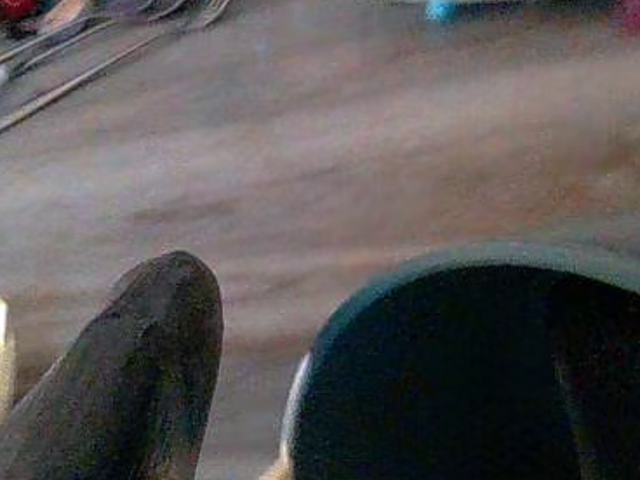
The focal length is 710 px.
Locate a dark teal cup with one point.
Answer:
(553, 430)

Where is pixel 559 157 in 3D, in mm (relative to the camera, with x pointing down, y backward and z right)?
(-30, -256, 87)

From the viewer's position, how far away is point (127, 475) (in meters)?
0.07

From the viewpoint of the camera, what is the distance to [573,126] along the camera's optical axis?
10.52 inches

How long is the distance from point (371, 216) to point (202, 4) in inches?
9.24

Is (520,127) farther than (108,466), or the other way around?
(520,127)

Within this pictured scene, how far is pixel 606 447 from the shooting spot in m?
0.08

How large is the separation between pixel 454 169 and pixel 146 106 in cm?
16.9

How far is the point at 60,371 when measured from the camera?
2.77 inches

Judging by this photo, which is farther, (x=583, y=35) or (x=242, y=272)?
(x=583, y=35)

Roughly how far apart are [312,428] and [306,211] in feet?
0.55

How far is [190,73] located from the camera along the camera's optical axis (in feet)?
1.21

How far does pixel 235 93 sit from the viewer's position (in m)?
0.34

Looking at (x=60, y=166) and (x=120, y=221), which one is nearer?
(x=120, y=221)

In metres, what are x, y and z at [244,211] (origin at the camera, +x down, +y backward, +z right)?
(-0.011, -0.271, -0.029)

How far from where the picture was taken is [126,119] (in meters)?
0.35

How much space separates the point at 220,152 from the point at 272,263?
0.08m

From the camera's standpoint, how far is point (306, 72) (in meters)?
0.34
